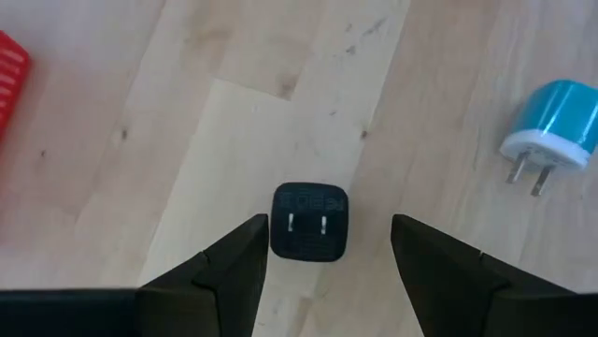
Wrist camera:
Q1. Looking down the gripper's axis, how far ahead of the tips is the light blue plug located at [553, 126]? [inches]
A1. Roughly 1.4 inches.

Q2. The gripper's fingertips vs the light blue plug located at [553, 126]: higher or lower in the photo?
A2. The gripper's fingertips are lower in the photo.

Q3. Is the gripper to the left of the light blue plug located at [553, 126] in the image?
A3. yes

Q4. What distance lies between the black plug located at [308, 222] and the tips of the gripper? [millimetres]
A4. About 12 millimetres from the black plug located at [308, 222].

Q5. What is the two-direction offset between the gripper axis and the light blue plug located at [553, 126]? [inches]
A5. The in-plane displacement from the gripper axis to the light blue plug located at [553, 126] amounts to 4.0 inches to the right and 1.1 inches up.

